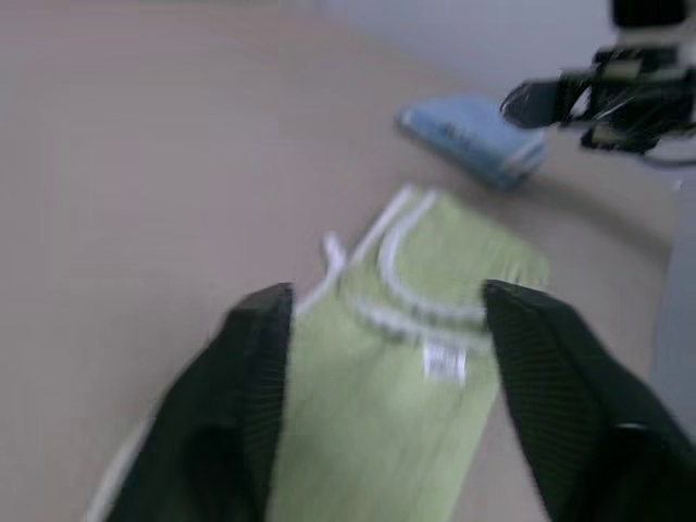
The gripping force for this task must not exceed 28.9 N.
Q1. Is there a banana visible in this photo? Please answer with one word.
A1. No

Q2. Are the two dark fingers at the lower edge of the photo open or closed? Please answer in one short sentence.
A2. The fingers are open, with a clear gap between them.

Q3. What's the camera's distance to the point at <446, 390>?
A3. 8.9 inches

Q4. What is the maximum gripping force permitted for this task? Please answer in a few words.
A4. 28.9 N

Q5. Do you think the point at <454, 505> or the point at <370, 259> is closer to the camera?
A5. the point at <454, 505>

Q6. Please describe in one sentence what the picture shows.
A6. A blurry view shows a light green fabric item with white trim between two dark gripper fingers, with a folded blue item and part of another robotic device beyond it on a plain surface.

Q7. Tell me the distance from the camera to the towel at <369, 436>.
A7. 7.7 inches

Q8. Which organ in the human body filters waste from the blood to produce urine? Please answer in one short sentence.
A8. The kidney filters waste from the blood to produce urine.

